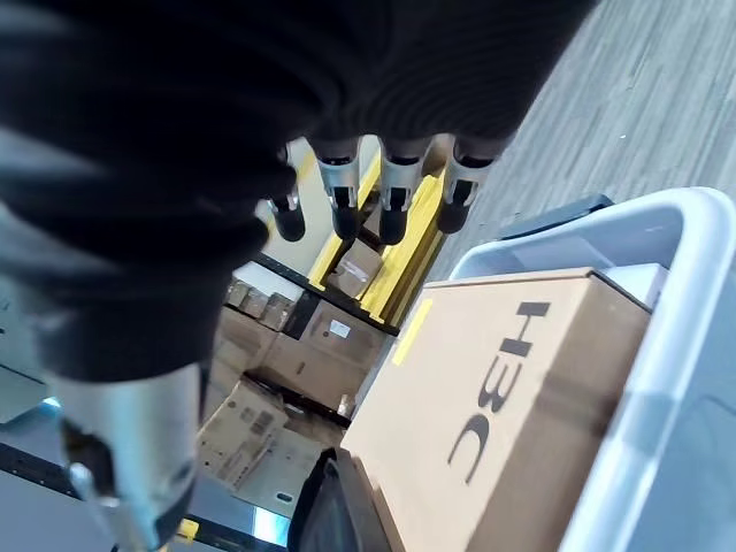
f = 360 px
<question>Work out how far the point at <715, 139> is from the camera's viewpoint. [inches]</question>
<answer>30.1</answer>
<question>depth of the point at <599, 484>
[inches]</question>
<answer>9.4</answer>
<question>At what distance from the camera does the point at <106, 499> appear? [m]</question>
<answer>0.101</answer>
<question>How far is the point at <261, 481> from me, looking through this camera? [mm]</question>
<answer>1295</answer>
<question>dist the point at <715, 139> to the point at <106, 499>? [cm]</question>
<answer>114.4</answer>
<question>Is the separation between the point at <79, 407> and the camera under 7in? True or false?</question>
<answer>true</answer>
